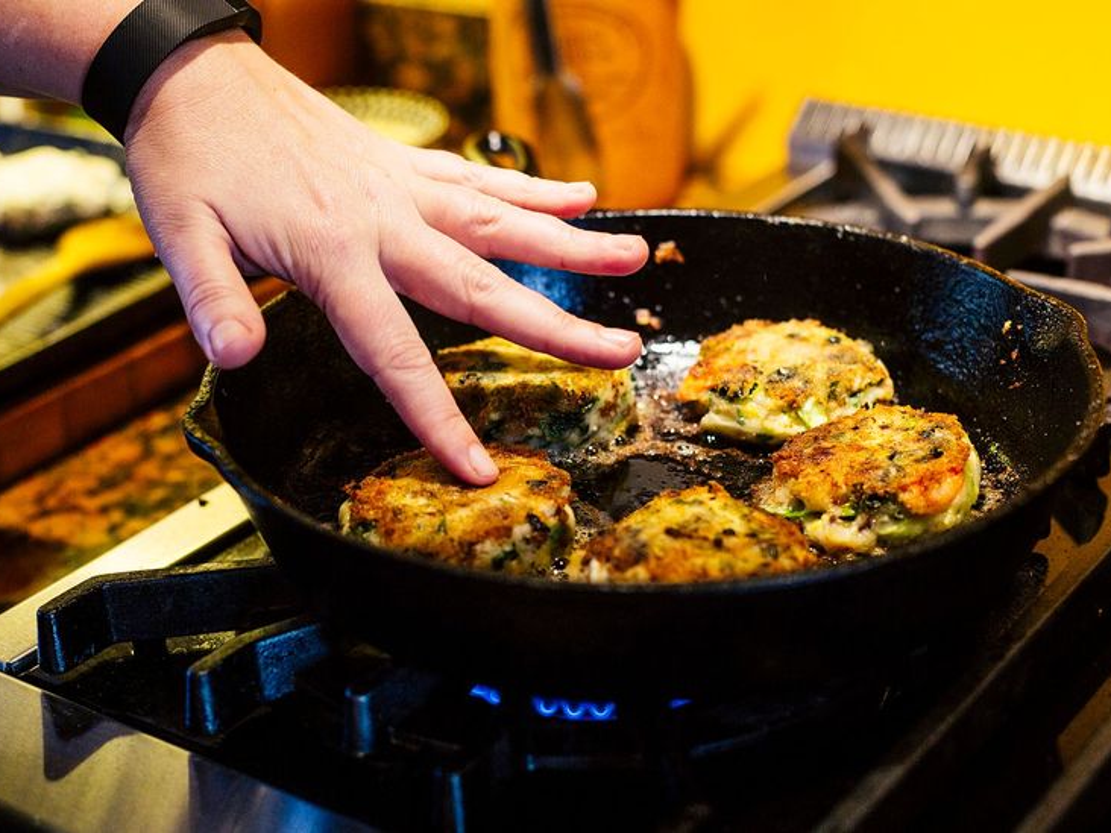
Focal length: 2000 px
depth of the fried potato patty located at column 695, row 539 ... 24.7 in.
